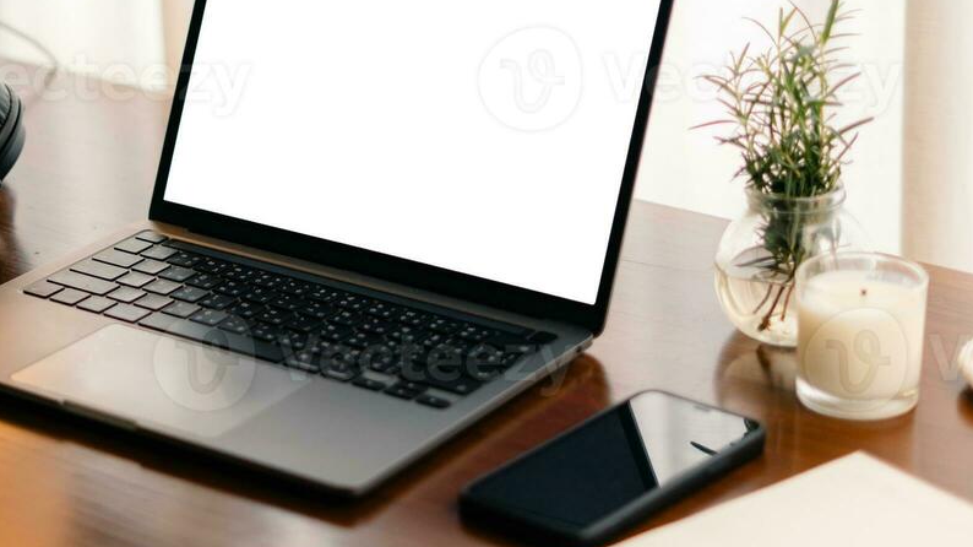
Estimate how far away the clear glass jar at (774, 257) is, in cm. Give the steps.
Opposite edges: (780, 198), (780, 348)
Physical size ≈ 8.1 cm
Size in pixels = 348 - 198 = 150 px
Focal length ≈ 1800 px
Distance = focal length * physical size / size in pixels = 1800 * 8.1 / 150 = 97.2 cm
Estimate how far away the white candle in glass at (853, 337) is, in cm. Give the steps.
Opposite edges: (861, 251), (861, 421)
Physical size ≈ 8.5 cm
Size in pixels = 421 - 251 = 170 px
Distance = focal length * physical size / size in pixels = 1800 * 8.5 / 170 = 90.0 cm
